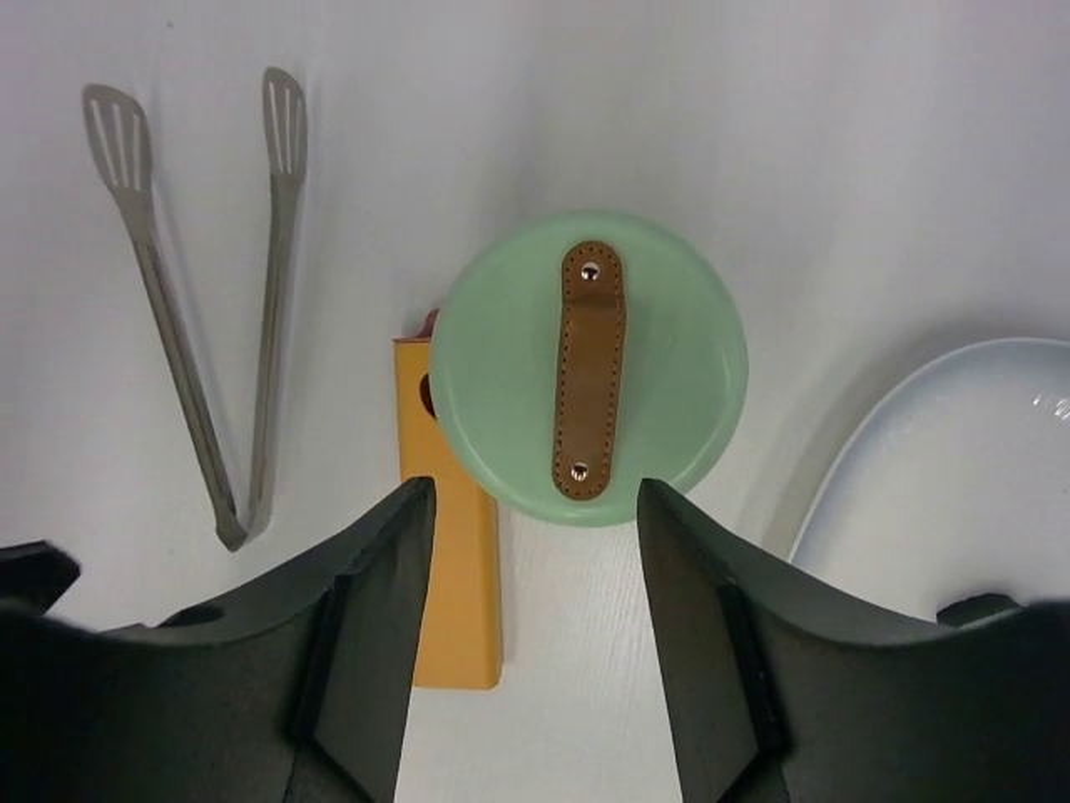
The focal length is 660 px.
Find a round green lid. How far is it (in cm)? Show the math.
Position in the image: (499, 318)
Opposite edges: (447, 439), (728, 295)
Apparent size = √((728 - 447)² + (439 - 295)²) = 316 px
Actual size ≈ 10.2 cm
Distance = focal length · actual size / apparent size = 660 · 10.2 / 316 = 21.3 cm
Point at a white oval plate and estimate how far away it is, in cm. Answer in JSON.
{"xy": [942, 506], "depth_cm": 34.8}
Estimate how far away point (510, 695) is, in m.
0.396
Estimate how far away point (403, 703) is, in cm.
11.8
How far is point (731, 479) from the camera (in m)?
0.367
